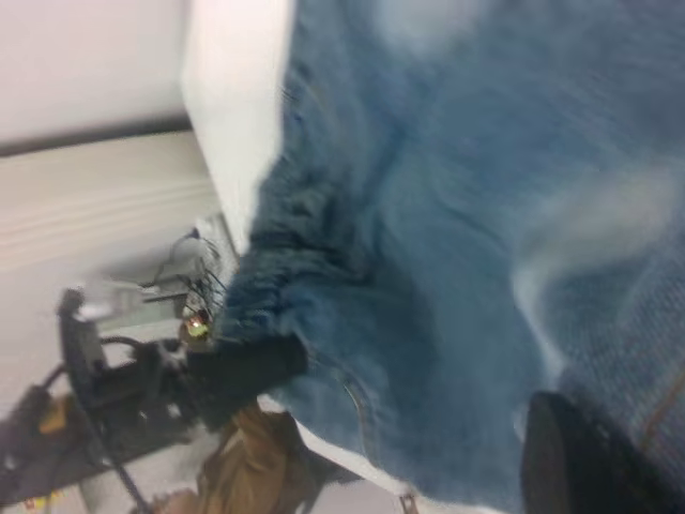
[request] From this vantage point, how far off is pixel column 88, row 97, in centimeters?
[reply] 96.5 cm
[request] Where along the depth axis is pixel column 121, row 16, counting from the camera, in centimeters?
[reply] 80.3 cm
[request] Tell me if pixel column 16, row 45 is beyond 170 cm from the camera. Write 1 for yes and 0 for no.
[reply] 0
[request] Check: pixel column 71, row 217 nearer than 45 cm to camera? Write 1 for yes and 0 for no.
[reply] 0
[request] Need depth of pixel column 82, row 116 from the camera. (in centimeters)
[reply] 101.5 cm
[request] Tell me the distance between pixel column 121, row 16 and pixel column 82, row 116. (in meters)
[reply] 0.260 m
